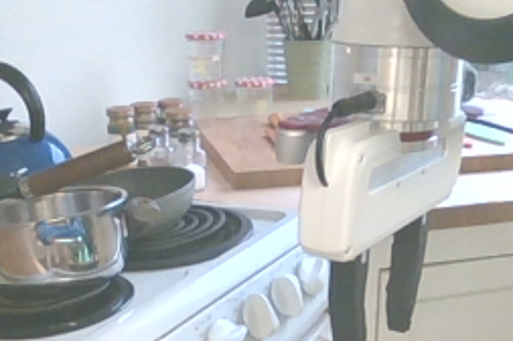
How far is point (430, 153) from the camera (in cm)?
58.4
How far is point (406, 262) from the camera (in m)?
0.62
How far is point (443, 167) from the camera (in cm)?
60.3
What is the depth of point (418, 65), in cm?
49.6
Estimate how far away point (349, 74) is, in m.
0.51
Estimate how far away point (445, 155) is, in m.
0.60
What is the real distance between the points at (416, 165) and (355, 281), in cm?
9.6
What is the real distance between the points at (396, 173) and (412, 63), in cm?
7.3
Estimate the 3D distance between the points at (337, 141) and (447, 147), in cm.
16.2
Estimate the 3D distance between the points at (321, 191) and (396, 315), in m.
0.19
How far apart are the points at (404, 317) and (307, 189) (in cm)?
19.1
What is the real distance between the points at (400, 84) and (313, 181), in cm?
8.5
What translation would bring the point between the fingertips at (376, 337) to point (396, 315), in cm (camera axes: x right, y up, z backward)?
2.2, 1.6, -2.9
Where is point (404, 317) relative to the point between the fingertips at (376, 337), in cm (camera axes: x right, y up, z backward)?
2.8, 1.5, -2.5
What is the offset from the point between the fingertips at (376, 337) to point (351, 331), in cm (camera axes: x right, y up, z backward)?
-2.7, 0.7, 5.1
